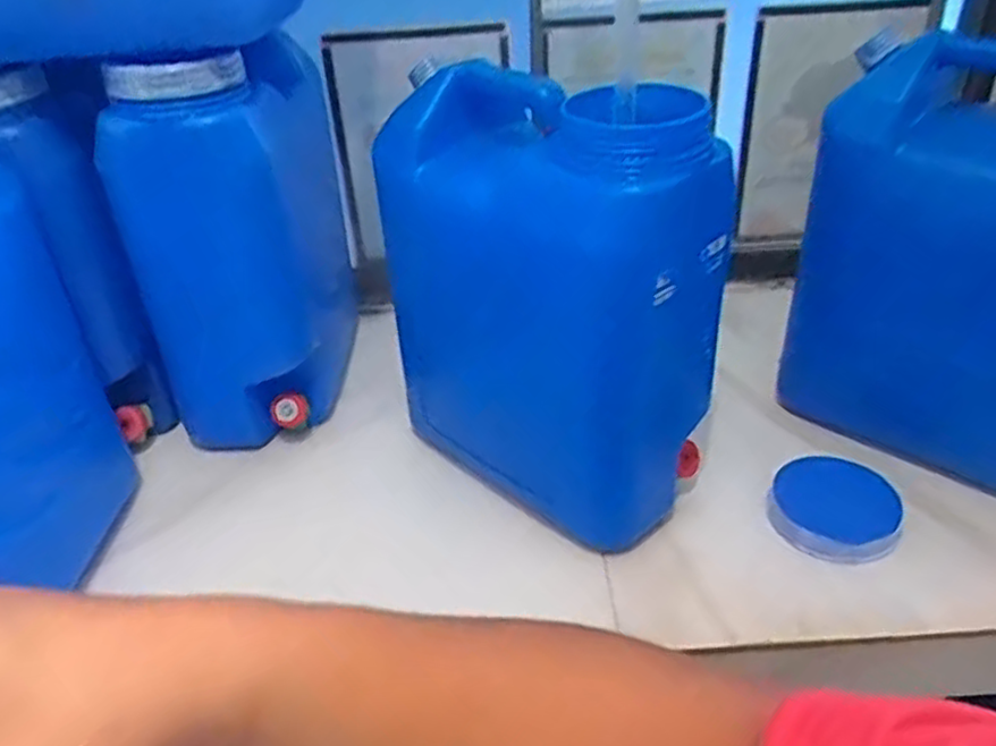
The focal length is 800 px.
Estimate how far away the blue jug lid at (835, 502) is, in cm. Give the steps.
Opposite edges: (766, 509), (903, 509)
Real size ~ 13.6 cm
Size in pixels = 903 - 766 = 137 px
Depth = focal length * real size / size in pixels = 800 * 13.6 / 137 = 79.4 cm
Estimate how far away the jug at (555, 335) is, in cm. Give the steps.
Opposite edges: (600, 86), (600, 552)
Real size ~ 43.9 cm
Size in pixels = 552 - 86 = 466 px
Depth = focal length * real size / size in pixels = 800 * 43.9 / 466 = 75.4 cm
